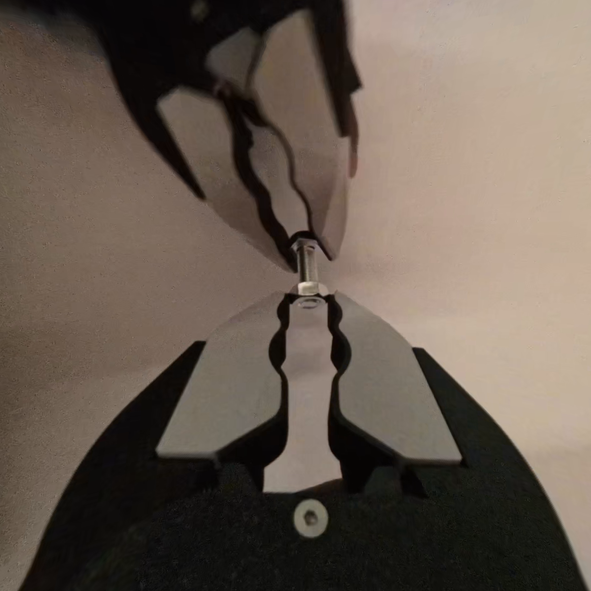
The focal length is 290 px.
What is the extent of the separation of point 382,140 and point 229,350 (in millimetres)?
228

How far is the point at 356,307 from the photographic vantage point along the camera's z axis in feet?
0.359

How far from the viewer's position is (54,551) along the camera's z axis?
4.7 cm

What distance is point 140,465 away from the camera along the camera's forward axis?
0.193 feet

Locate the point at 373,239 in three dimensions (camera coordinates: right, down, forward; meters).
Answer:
(0.061, -0.042, 0.226)

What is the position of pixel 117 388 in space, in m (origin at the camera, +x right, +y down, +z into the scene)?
(-0.104, 0.055, 0.173)

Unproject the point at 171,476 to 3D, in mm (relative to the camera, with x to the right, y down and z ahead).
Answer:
(-24, 36, 57)

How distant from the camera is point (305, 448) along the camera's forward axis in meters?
0.189

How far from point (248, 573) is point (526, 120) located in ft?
1.309

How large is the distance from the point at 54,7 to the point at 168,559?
296 mm

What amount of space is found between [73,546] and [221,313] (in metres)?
0.149

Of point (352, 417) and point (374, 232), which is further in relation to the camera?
point (374, 232)

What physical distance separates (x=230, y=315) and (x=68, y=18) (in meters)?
0.212

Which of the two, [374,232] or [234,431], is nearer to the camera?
[234,431]

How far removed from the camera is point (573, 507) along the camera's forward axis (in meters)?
0.222

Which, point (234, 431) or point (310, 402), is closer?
point (234, 431)

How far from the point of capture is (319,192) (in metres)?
0.131

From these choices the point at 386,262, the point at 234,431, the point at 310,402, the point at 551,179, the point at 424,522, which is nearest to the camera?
the point at 424,522

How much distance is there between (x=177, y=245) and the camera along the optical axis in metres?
0.193

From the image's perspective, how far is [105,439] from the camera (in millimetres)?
64

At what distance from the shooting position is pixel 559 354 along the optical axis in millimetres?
247

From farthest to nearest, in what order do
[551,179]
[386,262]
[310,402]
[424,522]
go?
[551,179] → [386,262] → [310,402] → [424,522]

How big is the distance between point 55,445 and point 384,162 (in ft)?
0.950
